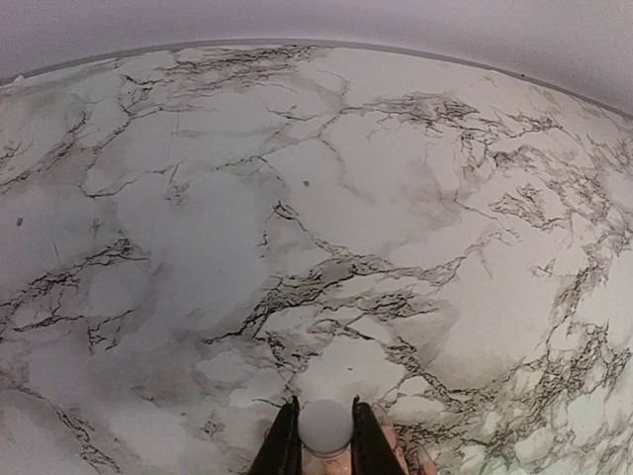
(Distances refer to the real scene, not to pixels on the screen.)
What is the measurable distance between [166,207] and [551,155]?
33.3cm

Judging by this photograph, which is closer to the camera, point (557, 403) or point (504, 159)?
point (557, 403)

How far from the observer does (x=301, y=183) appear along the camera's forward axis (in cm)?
19.1

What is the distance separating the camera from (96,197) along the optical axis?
0.159m

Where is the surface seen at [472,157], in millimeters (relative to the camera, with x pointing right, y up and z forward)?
(115, 66, 234)

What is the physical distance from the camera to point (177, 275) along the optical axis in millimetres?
157

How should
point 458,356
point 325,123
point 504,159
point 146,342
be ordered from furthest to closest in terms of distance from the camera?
1. point 504,159
2. point 325,123
3. point 458,356
4. point 146,342

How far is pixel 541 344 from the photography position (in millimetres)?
191

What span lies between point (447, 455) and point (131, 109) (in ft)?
0.940

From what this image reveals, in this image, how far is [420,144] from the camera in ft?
0.736

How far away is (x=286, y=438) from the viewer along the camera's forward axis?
0.230 feet

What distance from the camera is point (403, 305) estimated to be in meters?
0.178

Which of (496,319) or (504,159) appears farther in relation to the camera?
(504,159)

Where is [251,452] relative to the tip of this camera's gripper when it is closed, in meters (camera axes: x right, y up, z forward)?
(-0.035, -0.045, 0.042)

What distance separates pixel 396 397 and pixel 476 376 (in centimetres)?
5.4

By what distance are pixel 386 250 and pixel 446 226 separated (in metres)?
0.049

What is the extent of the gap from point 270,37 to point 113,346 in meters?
0.259

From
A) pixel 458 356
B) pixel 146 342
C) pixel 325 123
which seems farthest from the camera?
pixel 325 123

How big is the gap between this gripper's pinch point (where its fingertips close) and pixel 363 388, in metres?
0.070

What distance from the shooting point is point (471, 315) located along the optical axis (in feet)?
0.610

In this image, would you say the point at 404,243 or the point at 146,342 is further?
the point at 404,243

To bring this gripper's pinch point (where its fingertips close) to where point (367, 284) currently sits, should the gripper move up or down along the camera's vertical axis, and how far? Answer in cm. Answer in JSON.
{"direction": "up", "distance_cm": 3.1}

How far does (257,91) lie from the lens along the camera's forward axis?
0.209 metres

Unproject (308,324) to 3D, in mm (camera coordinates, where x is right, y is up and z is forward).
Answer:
(-7, -40, 163)

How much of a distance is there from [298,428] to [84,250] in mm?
148

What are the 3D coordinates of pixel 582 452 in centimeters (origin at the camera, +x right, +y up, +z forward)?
(19.9, -16.0, 16.8)

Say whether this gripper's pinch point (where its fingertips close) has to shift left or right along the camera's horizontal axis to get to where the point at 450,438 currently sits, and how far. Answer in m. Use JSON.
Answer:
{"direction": "right", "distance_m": 0.071}
